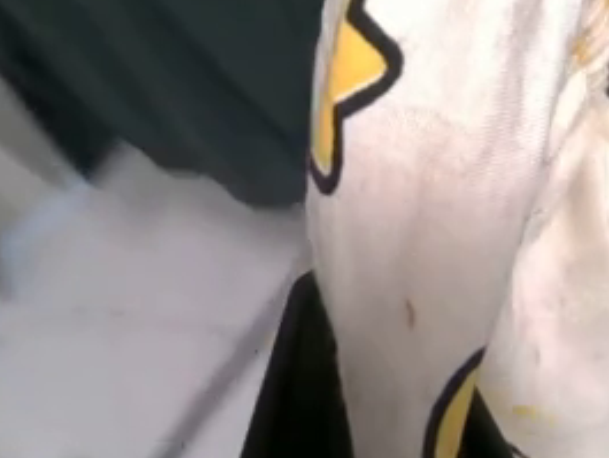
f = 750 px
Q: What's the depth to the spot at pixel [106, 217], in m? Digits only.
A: 1.476
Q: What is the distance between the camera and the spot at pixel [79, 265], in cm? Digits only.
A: 144.9
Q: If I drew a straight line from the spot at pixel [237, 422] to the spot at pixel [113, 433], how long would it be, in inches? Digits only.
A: 9.4
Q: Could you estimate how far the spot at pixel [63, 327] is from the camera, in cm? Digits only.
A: 139.8
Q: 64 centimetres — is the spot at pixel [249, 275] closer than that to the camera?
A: no
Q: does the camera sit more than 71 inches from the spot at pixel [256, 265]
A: no
